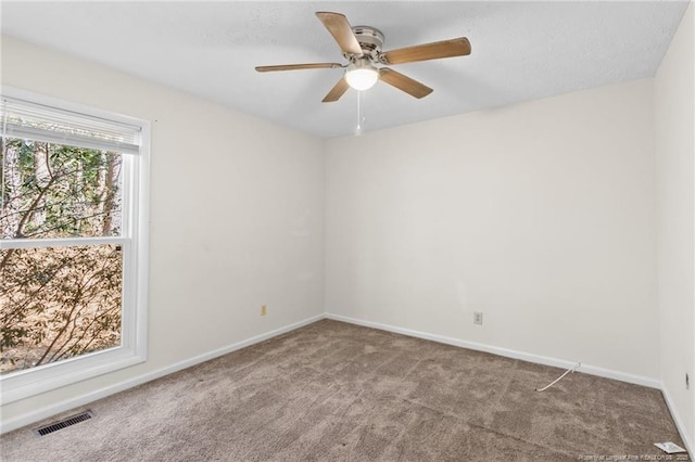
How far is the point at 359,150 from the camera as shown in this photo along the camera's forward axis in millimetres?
4281

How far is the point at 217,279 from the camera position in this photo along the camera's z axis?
3303mm

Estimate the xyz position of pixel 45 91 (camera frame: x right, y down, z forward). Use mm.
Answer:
(-1999, -922, 2240)

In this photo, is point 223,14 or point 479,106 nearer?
point 223,14

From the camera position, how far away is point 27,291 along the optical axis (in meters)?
2.29

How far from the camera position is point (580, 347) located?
2.94 m

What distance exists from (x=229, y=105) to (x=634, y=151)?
354 centimetres

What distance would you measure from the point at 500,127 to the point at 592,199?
104 centimetres

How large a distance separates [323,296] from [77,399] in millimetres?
2734

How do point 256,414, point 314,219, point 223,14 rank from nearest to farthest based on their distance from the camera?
point 223,14
point 256,414
point 314,219

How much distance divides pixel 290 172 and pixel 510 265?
2.61 m

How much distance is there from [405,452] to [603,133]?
288 cm

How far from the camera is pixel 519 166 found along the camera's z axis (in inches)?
126

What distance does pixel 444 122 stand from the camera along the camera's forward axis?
11.9ft

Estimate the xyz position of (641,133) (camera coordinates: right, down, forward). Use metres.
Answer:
(2.33, -0.77, 2.68)

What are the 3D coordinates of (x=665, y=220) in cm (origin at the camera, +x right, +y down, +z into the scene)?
(225, -7, 240)

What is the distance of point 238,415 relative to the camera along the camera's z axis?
227 cm

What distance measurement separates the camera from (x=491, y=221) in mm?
3371

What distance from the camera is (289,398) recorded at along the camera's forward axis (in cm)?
249

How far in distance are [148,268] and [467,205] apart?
302 centimetres

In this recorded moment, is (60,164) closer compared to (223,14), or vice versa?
(223,14)

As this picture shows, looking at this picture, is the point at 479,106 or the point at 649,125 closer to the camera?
the point at 649,125

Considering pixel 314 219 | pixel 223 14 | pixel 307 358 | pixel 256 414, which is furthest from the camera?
pixel 314 219
